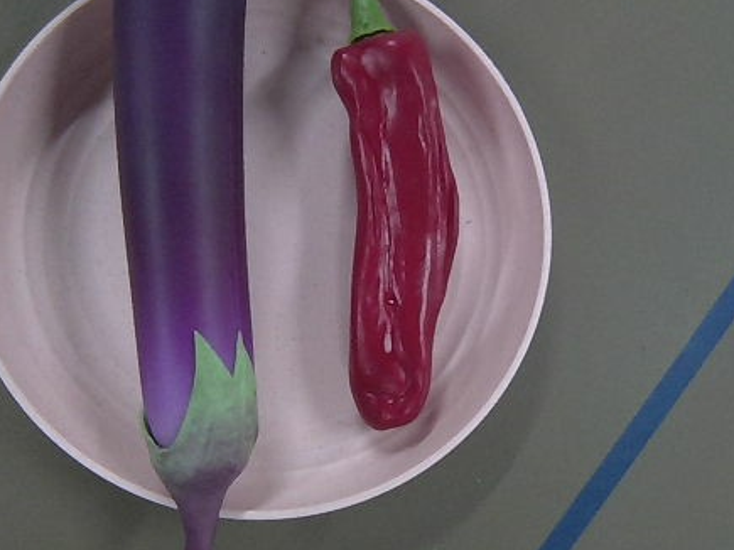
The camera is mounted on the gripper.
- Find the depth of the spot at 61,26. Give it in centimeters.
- Estimated at 27.4 cm.
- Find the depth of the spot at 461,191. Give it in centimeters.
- Estimated at 30.2 cm.
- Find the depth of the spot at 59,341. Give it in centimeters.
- Estimated at 27.5 cm.
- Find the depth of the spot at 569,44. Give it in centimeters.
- Estimated at 32.1 cm.
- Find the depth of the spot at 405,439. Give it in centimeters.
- Estimated at 27.5 cm.
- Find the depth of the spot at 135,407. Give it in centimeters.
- Estimated at 27.5 cm.
